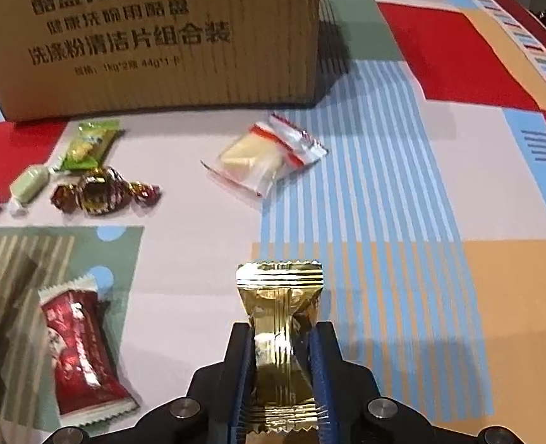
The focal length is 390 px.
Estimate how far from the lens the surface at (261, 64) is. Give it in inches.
It's roughly 8.3 inches from the lens.
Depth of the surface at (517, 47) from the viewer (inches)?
12.0 inches or so.
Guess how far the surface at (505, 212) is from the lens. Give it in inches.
I'd estimate 7.4 inches.
